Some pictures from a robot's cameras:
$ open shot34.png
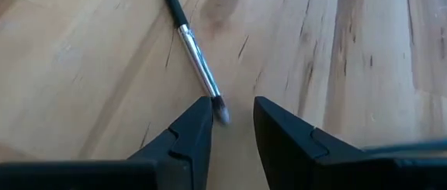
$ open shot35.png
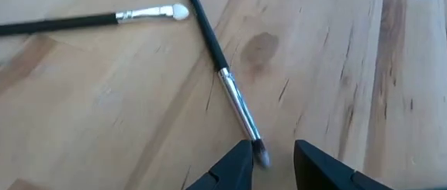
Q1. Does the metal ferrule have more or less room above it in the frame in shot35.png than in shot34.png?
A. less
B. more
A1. B.

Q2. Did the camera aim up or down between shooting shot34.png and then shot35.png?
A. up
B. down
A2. A.

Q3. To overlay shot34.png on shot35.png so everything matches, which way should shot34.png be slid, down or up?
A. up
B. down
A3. B.

